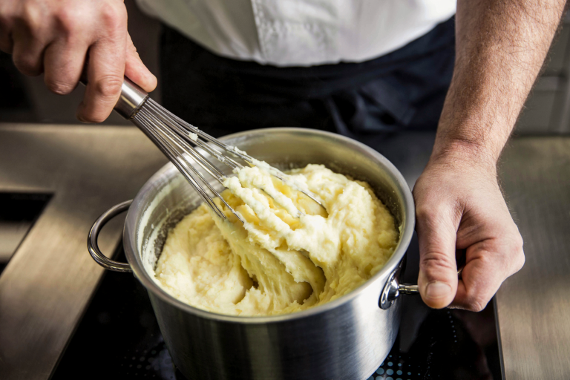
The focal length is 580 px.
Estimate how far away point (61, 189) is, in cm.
58.8
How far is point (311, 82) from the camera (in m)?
0.567
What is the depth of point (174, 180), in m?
0.461
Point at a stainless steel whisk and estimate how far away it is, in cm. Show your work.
Position in the image: (185, 145)
Edge pixels: (121, 97), (300, 214)
Apparent size = √((300 - 121)² + (214 - 97)²) = 214 px
Real size ≈ 15.2 cm
Distance from the camera = focal length × real size / apparent size = 580 × 15.2 / 214 = 41.2 cm
